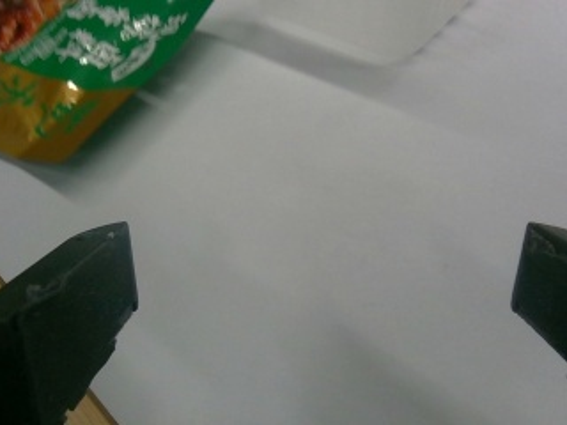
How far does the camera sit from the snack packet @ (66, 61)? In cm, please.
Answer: The depth is 25.0 centimeters.
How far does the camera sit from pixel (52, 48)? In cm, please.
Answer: The depth is 26.0 centimeters.
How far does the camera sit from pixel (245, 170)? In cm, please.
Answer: The depth is 20.1 centimeters.
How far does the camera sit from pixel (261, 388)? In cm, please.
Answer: The depth is 14.1 centimeters.
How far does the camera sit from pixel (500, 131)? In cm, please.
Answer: The depth is 20.4 centimeters.
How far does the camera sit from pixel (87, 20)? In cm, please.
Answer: The depth is 27.1 centimeters.
